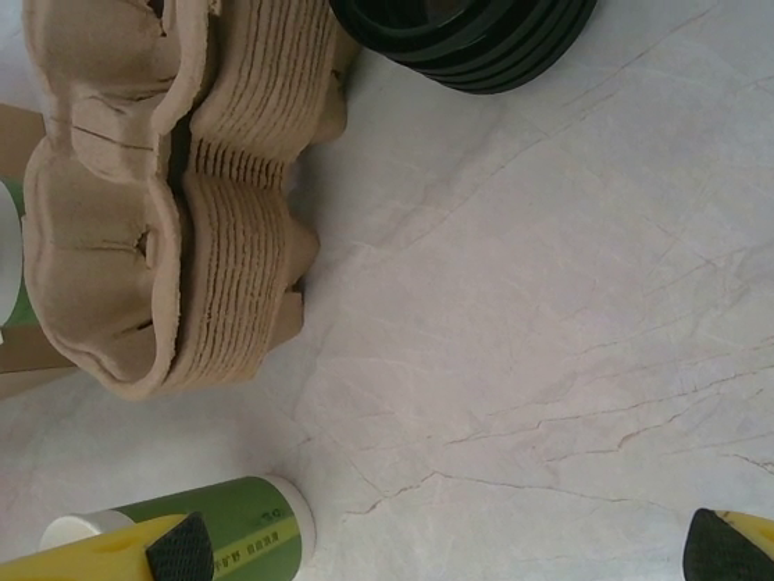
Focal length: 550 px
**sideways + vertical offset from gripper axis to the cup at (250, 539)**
It's 3.7 inches left and 5.4 inches down in the gripper's frame.

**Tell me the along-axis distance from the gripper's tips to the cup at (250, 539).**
Looks like 5.1 inches.

